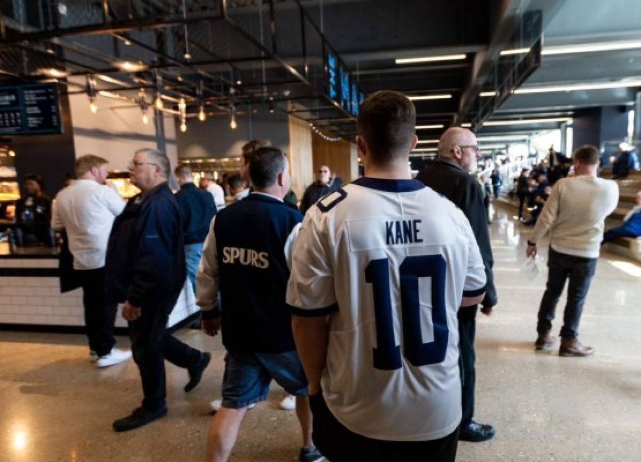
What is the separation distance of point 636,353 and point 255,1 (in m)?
6.66

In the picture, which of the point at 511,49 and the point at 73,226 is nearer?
the point at 73,226

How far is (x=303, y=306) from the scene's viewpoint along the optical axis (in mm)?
1149

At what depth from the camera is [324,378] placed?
4.11 feet

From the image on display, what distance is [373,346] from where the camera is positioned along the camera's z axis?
114 centimetres

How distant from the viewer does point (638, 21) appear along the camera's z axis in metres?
7.36

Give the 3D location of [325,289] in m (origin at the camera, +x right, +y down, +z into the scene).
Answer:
(0.01, 0.15, 1.13)

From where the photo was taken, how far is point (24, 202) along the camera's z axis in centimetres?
493

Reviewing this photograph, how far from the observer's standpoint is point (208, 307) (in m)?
2.01

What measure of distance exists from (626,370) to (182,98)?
782 centimetres

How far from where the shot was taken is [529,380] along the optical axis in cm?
299

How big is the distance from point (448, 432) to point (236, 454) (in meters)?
1.46

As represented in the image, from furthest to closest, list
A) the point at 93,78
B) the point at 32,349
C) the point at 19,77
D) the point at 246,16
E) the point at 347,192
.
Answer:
the point at 246,16 → the point at 93,78 → the point at 19,77 → the point at 32,349 → the point at 347,192

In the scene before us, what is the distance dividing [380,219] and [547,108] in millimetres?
16253

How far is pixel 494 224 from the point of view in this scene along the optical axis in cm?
1219

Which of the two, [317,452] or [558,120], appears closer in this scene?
[317,452]

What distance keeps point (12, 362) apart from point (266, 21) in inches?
271

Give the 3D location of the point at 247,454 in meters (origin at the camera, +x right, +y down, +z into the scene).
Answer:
(-0.38, 1.16, 2.27)

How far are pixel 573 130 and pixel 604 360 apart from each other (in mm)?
17056

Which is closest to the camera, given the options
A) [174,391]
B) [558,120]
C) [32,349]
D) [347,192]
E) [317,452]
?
[347,192]

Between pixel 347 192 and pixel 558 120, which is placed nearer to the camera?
pixel 347 192

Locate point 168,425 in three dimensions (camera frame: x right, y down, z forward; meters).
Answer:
(-0.89, 1.15, 2.57)

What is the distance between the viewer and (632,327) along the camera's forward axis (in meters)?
3.91
